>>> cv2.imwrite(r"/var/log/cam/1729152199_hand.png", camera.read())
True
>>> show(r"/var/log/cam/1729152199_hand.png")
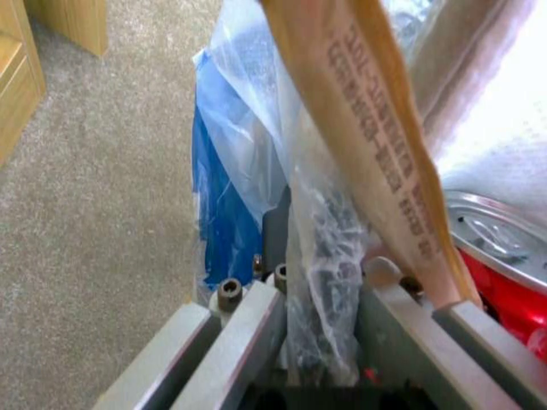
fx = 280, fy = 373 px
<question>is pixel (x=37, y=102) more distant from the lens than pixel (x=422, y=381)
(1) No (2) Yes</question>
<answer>(2)</answer>
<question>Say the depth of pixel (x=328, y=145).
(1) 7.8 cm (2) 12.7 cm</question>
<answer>(1)</answer>
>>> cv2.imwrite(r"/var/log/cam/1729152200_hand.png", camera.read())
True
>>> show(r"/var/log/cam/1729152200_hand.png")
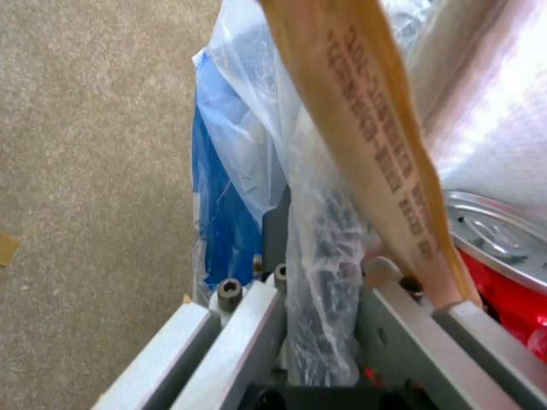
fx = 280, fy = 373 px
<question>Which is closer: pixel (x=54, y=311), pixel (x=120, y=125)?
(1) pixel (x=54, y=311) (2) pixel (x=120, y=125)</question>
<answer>(1)</answer>
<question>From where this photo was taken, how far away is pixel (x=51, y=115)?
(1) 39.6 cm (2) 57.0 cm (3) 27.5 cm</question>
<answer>(1)</answer>
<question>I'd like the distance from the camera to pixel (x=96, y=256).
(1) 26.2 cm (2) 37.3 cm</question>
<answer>(2)</answer>
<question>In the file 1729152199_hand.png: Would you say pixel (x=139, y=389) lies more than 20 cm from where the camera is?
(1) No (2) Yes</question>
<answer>(1)</answer>
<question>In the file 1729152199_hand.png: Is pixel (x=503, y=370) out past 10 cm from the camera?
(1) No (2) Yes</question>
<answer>(1)</answer>
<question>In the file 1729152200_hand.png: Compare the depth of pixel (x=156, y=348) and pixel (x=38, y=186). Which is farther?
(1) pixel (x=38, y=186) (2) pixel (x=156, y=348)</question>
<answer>(1)</answer>
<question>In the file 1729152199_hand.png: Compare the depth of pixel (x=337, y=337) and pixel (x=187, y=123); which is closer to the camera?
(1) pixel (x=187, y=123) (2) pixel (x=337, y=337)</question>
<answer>(2)</answer>
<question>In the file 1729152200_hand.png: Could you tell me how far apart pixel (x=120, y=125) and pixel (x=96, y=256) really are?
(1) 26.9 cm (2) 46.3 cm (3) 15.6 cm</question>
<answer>(3)</answer>
